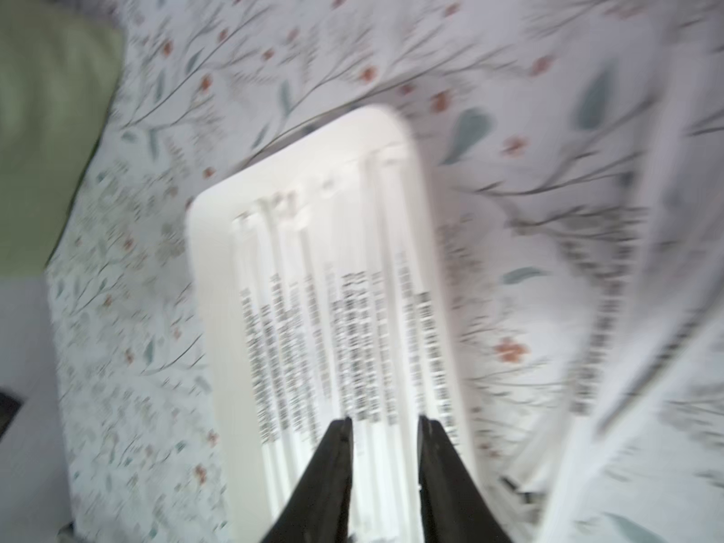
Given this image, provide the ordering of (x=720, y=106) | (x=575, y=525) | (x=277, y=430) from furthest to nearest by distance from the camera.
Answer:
1. (x=277, y=430)
2. (x=575, y=525)
3. (x=720, y=106)

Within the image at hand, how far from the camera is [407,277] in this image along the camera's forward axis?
0.19m

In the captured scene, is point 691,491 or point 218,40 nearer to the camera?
point 691,491

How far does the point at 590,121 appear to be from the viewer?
0.449 feet

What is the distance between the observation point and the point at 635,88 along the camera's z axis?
12.7 cm

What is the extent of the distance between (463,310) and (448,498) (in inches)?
4.65

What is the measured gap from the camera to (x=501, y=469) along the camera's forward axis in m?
0.17

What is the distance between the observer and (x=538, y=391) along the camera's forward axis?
0.15m

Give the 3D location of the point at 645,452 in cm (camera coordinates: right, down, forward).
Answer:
(13.2, 7.8, 13.3)

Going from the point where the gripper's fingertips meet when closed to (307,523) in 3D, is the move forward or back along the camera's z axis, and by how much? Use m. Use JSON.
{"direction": "back", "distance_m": 0.034}

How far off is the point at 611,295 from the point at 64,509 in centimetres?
82.2

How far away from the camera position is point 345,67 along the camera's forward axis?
8.14 inches

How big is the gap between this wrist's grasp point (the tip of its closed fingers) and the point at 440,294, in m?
0.10

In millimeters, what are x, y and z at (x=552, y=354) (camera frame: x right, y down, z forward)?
(98, 40, 151)

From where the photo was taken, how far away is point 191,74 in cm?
30.0

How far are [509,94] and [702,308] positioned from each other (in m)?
0.13

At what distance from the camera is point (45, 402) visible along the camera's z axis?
52.8cm

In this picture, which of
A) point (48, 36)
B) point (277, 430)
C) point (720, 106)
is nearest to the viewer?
point (720, 106)

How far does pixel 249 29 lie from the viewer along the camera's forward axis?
0.834 feet

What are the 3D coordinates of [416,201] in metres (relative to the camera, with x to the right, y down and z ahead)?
(0.034, -0.041, 0.187)

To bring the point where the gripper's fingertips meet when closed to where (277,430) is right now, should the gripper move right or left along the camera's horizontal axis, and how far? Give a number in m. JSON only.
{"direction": "left", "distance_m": 0.074}

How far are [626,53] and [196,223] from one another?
0.28 meters

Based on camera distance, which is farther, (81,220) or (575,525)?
(81,220)

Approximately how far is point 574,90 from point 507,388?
146mm

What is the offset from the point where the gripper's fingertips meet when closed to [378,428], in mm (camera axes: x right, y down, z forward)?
(4, 50, 111)

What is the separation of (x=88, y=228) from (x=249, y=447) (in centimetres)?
37.5
